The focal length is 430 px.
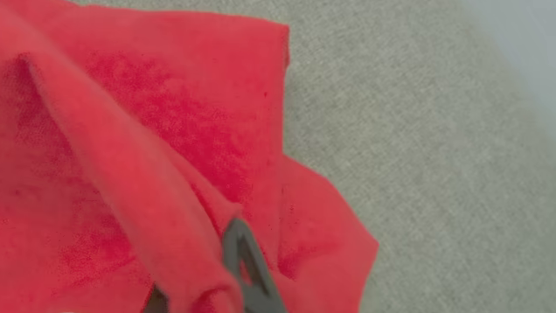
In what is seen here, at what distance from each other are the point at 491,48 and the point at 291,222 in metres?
0.208

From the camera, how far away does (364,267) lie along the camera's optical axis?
18.8cm

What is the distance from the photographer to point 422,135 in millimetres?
242

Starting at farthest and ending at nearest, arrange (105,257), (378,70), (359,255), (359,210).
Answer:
(378,70), (359,210), (359,255), (105,257)

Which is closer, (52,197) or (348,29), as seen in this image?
(52,197)

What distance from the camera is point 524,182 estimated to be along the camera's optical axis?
0.874 feet

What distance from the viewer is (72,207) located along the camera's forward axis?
138 millimetres

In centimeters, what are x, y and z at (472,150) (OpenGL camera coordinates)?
(10.6, 0.2, -25.5)

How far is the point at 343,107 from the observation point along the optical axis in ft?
0.740

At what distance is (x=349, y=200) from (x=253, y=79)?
7.6 cm

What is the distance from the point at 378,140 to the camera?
0.747 feet

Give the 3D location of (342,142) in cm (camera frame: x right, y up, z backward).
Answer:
(3.1, 0.7, -21.8)

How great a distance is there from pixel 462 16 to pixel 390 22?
0.220ft

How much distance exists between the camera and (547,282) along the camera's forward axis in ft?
0.805

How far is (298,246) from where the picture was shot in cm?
17.3

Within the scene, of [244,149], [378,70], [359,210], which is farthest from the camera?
[378,70]

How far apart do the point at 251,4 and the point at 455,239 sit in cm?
15.7

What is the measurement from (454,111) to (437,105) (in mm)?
12

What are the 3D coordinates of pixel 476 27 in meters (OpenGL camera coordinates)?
(0.127, 0.082, -0.307)

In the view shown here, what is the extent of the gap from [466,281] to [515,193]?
0.068 metres

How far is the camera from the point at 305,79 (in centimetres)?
22.2

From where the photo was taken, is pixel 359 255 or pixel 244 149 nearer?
pixel 244 149

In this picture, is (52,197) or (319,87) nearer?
(52,197)
